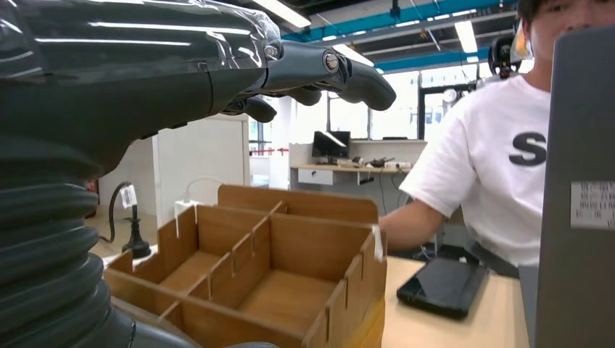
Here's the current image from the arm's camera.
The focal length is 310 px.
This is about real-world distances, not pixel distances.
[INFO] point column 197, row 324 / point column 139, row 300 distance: 2.6 inches
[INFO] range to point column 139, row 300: 9.3 inches
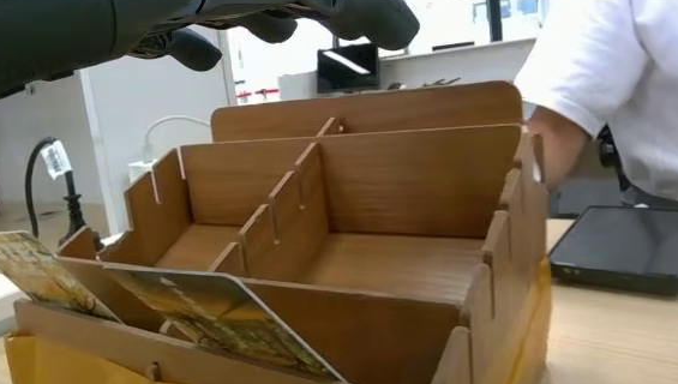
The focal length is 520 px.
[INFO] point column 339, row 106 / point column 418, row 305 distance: 6.1 inches
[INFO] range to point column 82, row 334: 7.8 inches
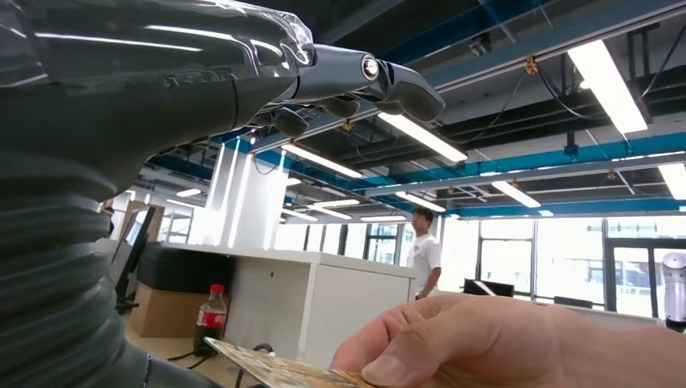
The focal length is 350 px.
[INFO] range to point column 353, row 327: 18.8 inches
